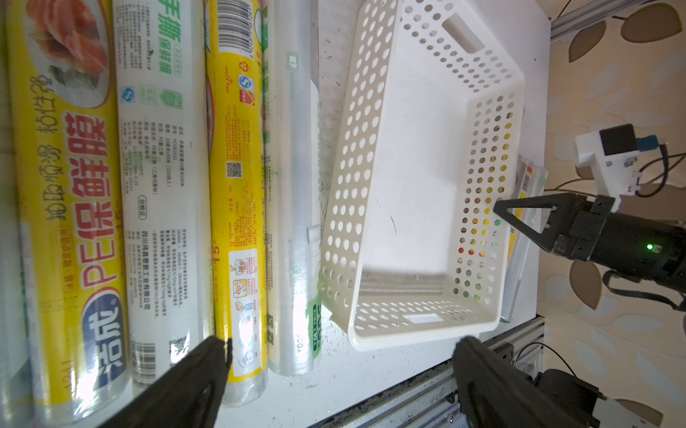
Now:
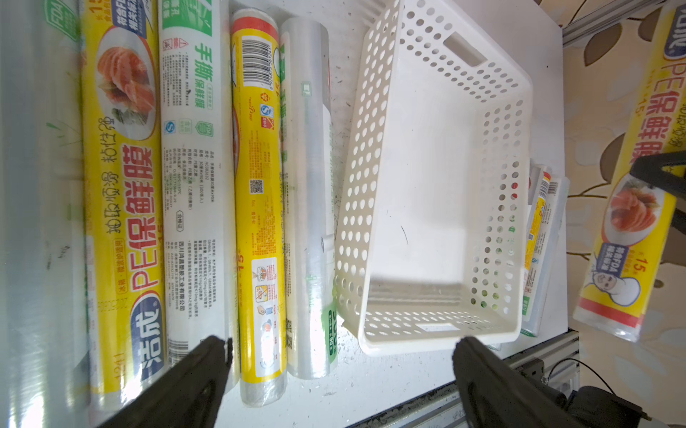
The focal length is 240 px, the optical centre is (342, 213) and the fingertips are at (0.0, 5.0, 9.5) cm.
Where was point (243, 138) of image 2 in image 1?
[218, 114]
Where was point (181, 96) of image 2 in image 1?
[141, 58]
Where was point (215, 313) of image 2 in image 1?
[187, 311]
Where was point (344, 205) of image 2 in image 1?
[334, 193]
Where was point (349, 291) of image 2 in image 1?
[338, 283]
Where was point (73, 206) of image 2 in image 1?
[0, 186]
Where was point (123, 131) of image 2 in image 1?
[66, 95]
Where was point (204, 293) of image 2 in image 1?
[174, 290]
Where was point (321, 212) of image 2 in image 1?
[306, 200]
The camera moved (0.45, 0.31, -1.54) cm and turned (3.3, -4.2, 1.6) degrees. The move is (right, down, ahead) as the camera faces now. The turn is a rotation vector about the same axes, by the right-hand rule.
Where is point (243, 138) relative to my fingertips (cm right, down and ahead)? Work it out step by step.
Match in image 1: (218, 114)
Lens distortion: small
With the camera's turn undone = (218, 114) rotated by (-3.3, 4.2, -1.6) degrees = (239, 136)
Disparity in x = 239 - 243 = -4 px, too small to triangulate
Depth ~ 19.7 cm
Right of the camera ~ -8.1 cm
Down from the camera ~ -5.7 cm
Offset = (right, down, depth) - fingertips = (-8.1, -5.7, 19.7) - (0.0, 5.0, 9.5) = (-8.1, -10.7, 10.2) cm
Between the fingers? no
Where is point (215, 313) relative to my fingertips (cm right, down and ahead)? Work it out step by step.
Match in image 1: (187, 311)
Lens distortion: small
With the camera's turn undone = (187, 311) rotated by (-3.3, 4.2, -1.6) degrees = (210, 327)
Disparity in y = 327 - 313 = 14 px
Pixels from centre = 327 - 213 = 114 px
Depth = (focal length * move down - pixels from centre * move ahead) / disparity = (240 * 0.31 - 114 * (-1.54)) / 14 = (74.4 - (-175.56)) / 14 = 249.96 / 14 = 17.9 cm
Right of the camera ~ -9.5 cm
Down from the camera ~ 7.0 cm
Offset = (right, down, depth) - fingertips = (-9.5, 7.0, 17.9) - (0.0, 5.0, 9.5) = (-9.5, 2.0, 8.4) cm
Between the fingers? no
